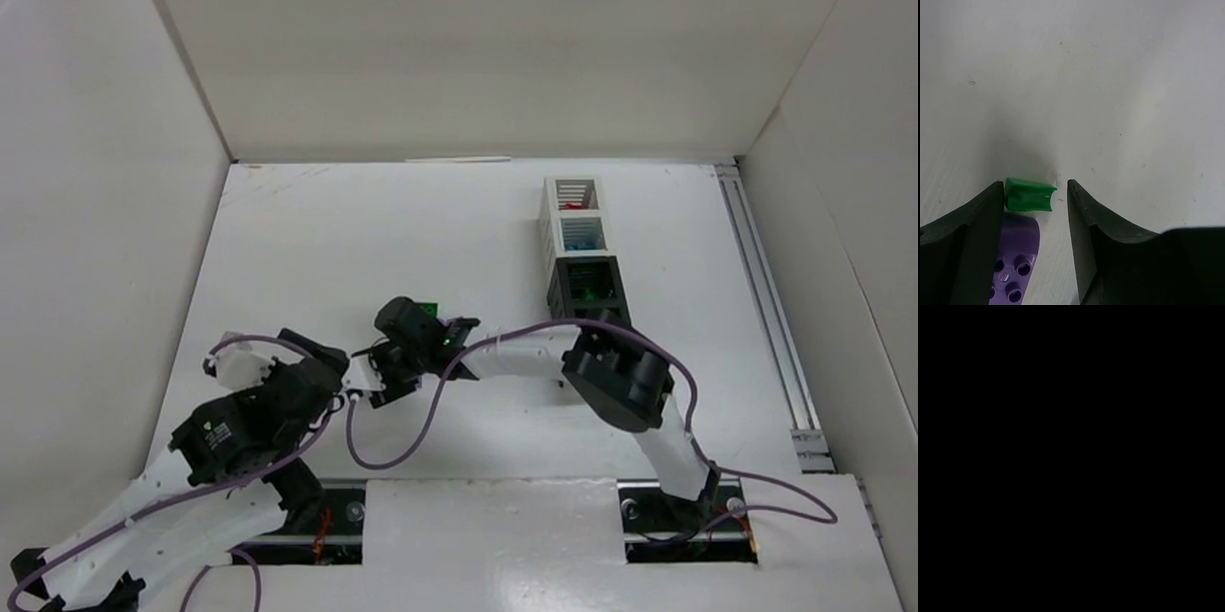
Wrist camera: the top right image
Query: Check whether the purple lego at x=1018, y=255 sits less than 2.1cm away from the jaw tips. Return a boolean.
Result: False
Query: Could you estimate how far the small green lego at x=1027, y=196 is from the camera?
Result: Roughly 14.9cm from the viewpoint.
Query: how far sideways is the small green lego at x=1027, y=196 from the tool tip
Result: My estimate is 0.5cm to the left.
